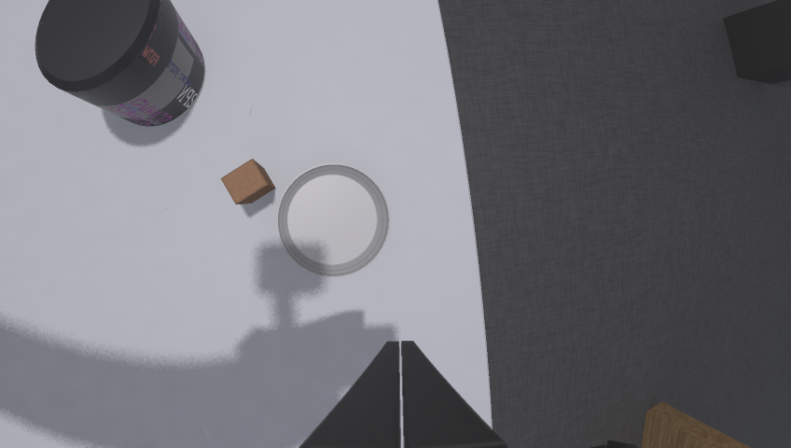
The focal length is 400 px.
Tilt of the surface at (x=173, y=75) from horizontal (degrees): 90
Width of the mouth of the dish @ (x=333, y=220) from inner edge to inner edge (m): 0.07
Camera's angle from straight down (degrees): 14
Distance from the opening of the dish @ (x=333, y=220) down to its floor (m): 0.01
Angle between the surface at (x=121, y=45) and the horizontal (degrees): 0
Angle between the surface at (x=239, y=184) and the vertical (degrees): 90
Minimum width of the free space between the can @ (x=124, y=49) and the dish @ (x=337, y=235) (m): 0.09
